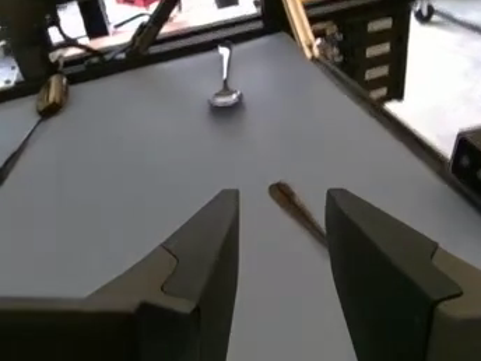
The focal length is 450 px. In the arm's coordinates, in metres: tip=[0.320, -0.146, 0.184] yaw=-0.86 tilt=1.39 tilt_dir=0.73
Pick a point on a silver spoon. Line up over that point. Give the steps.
Silver spoon: pixel (227, 97)
Going straight down, the gripper lands: below the picture
Gap right in the picture ≈ -0.044 m
Gap up in the picture ≈ 0.397 m
Picture right, in the arm's axes = (cos(yaw), sin(yaw)) = (cos(-0.86), sin(-0.86)) = (0.652, -0.758)
Picture up, in the arm's axes = (-sin(yaw), cos(yaw)) = (0.758, 0.652)
Move = gap right · picture right + gap up · picture up = -0.044 · (0.652, -0.758) + 0.397 · (0.758, 0.652) = (0.272, 0.292) m
New position = tip + move = (0.320, -0.146) + (0.272, 0.292) = (0.592, 0.146) m
Distance to move = √(0.272² + 0.292²) = 0.399 m
Lined up to begin with (within 0.02 m)? 0.399 ≥ 0.02, so no
